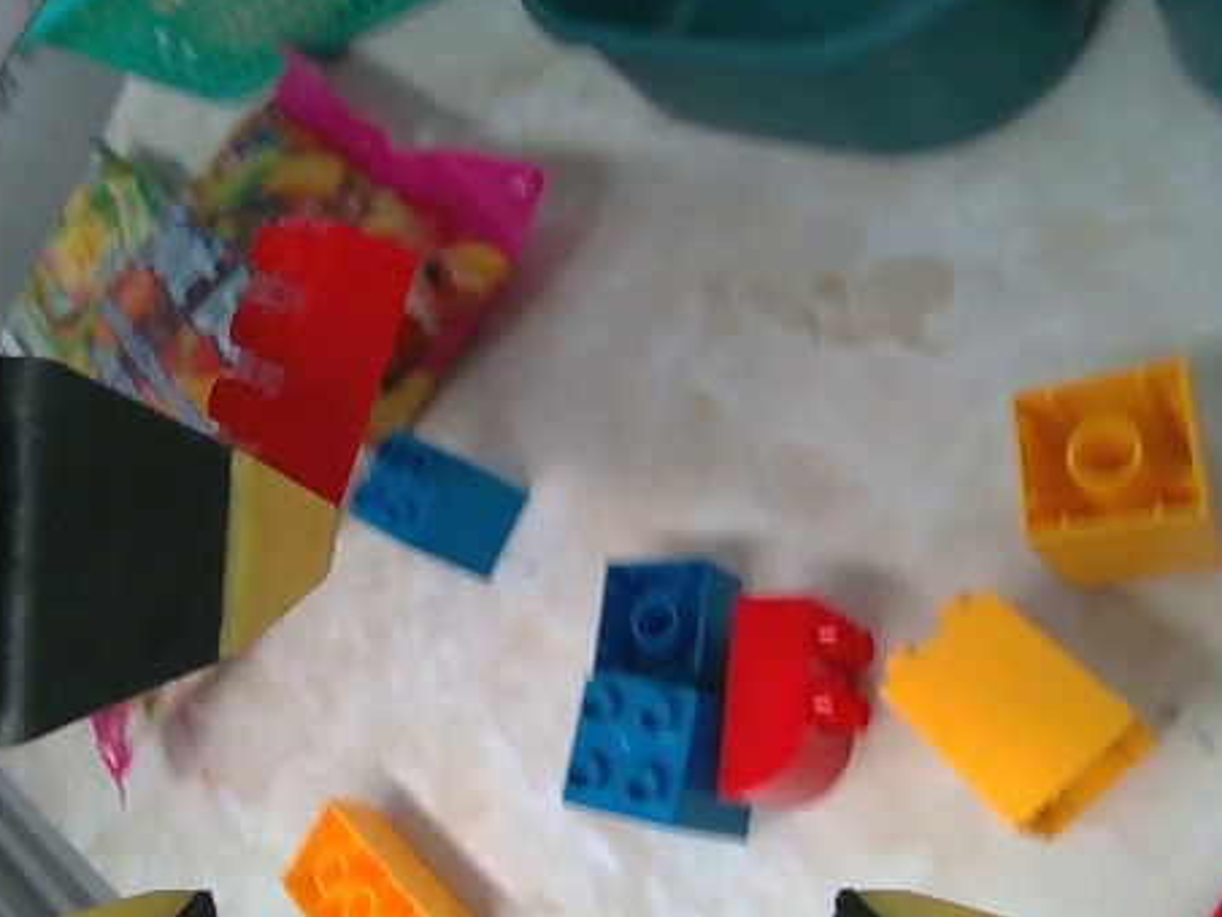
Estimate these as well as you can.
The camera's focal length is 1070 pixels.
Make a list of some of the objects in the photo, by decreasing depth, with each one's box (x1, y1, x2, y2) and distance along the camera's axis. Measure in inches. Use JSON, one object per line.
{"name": "colorful plastic candy bag", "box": [11, 57, 546, 787], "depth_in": 17.1}
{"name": "blue toy block", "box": [349, 433, 527, 579], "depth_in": 12.3}
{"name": "blue toy block", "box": [595, 560, 741, 692], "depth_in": 10.9}
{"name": "blue toy block", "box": [562, 671, 752, 839], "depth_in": 9.7}
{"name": "orange toy block", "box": [881, 592, 1152, 839], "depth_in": 8.0}

